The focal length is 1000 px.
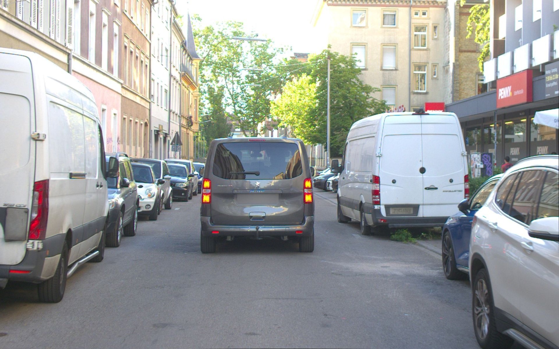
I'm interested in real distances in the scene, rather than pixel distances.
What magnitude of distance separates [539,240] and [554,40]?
160 feet

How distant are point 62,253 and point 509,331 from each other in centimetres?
474

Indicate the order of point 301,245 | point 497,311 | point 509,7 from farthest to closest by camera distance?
point 509,7, point 301,245, point 497,311

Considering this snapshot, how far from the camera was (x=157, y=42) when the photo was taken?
56.6 metres

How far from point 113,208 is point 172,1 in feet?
171

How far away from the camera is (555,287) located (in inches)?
253

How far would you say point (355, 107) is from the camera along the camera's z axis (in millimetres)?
75353

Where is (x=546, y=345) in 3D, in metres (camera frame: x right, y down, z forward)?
(1.81, 1.17, 6.72)

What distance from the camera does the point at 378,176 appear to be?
778 inches

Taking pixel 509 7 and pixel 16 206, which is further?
pixel 509 7

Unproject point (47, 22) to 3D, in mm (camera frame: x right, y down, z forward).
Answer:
(-6522, -4192, 28276)

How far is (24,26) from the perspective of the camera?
1014 inches

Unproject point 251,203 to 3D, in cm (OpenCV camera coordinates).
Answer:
(-41, 50, 1538)

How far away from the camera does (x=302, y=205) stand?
15.4 m

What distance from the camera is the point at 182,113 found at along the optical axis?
242ft

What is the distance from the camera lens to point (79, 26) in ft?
107

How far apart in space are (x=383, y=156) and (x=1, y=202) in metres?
11.1

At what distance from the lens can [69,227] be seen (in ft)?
34.7

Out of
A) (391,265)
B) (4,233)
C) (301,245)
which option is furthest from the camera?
(301,245)

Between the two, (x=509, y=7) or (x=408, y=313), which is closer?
(x=408, y=313)

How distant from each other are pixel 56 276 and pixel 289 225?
18.7 feet

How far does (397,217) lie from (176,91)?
51012 millimetres

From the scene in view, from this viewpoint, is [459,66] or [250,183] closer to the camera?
[250,183]
